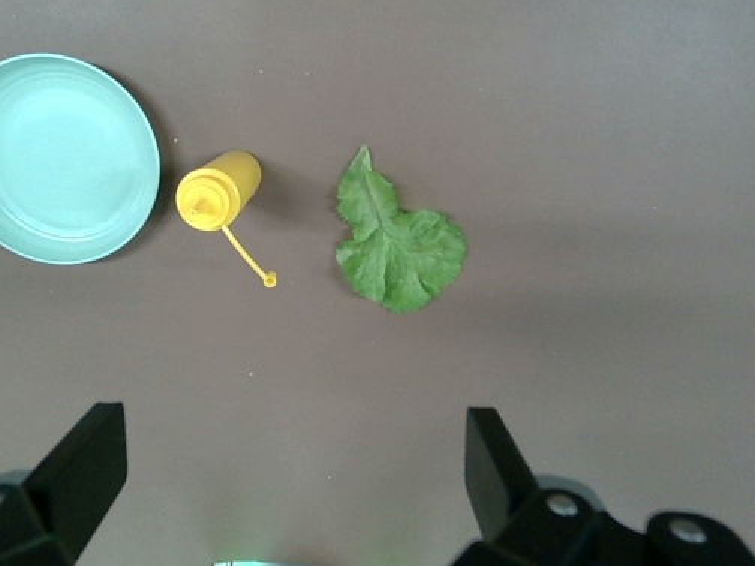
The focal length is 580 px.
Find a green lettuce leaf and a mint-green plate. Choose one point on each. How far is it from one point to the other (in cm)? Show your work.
Green lettuce leaf: pixel (400, 258), depth ≈ 57.6 cm
Mint-green plate: pixel (51, 145), depth ≈ 55.5 cm
Gap in the image plane ≈ 35.5 cm
Depth gap = 57.6 - 55.5 = 2.1 cm
Total distance = sqrt(gap in the image plane^2 + depth gap^2) = sqrt(35.5^2 + 2.1^2) = 35.6 cm
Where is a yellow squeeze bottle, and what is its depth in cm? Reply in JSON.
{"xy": [213, 192], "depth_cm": 41.5}
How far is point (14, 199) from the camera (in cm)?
56.4
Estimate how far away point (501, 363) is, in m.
0.611
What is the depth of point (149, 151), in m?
0.546
